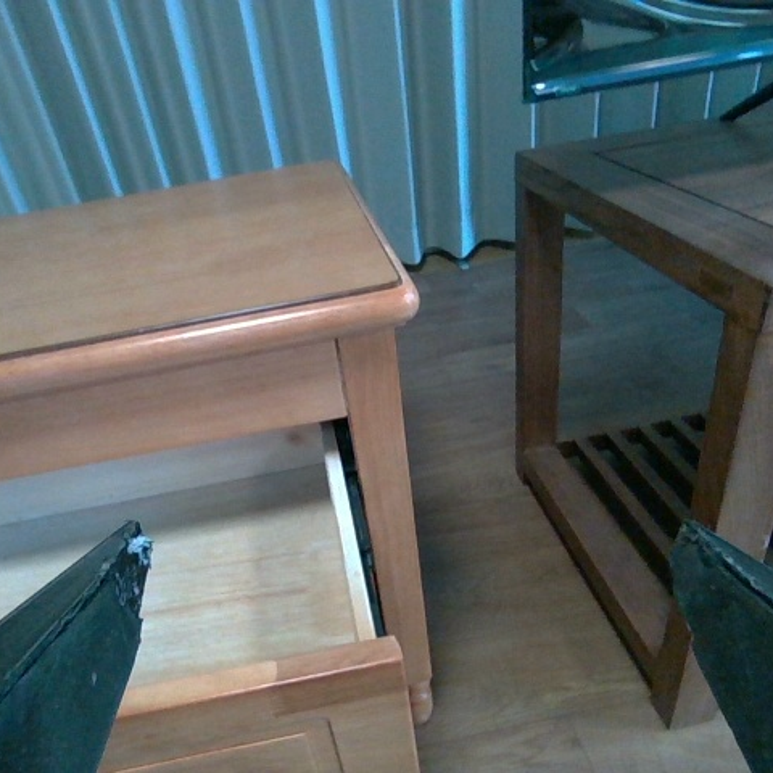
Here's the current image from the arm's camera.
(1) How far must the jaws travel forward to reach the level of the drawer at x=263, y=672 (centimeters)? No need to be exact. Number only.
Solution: 11
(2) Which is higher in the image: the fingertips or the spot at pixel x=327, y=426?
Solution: the spot at pixel x=327, y=426
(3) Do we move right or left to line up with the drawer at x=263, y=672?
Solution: left
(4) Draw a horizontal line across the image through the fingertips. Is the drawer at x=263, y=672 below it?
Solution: yes
